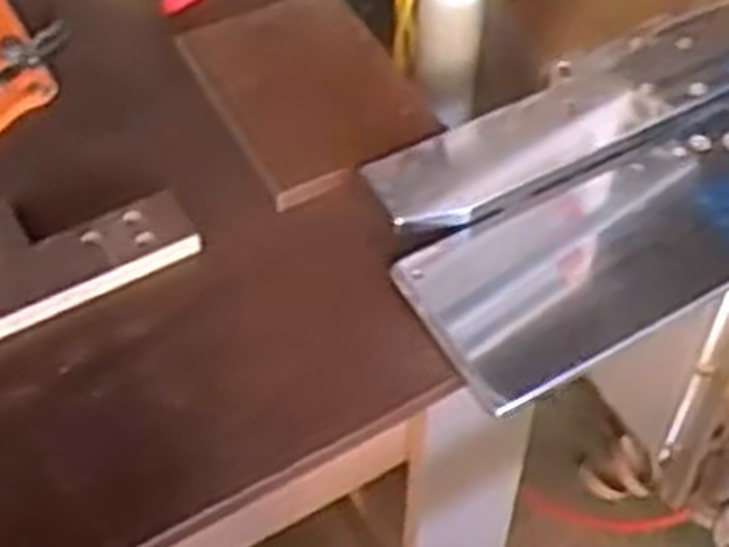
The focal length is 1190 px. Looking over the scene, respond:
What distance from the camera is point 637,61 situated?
36.67 inches

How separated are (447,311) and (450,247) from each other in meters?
0.080

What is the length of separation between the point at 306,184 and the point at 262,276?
3.19 inches

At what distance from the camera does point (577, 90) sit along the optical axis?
908 mm

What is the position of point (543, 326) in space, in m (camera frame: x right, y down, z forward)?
(0.215, 0.063, 1.428)

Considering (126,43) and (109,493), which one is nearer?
(109,493)

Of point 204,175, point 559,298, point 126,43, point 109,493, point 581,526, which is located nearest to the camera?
point 109,493

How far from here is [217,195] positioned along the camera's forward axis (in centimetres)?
87.1

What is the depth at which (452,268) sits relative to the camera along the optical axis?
126.4 centimetres

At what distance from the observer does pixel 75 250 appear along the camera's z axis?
0.830 meters

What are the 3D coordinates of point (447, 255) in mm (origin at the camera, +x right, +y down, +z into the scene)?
(88, -20, 1258)

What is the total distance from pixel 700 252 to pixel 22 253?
951 millimetres

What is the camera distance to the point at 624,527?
1.659 m

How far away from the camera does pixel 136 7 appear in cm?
100.8

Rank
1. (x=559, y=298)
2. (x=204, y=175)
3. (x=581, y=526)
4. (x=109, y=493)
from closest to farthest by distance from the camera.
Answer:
(x=109, y=493)
(x=204, y=175)
(x=559, y=298)
(x=581, y=526)

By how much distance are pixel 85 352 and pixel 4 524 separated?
115mm

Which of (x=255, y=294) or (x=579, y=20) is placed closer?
(x=255, y=294)

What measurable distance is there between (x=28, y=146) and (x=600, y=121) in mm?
635

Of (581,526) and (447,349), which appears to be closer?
(447,349)

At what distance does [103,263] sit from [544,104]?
341 millimetres

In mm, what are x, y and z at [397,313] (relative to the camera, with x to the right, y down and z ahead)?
(23, 26, 801)

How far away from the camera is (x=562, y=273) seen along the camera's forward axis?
4.618ft

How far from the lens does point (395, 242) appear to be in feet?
2.732
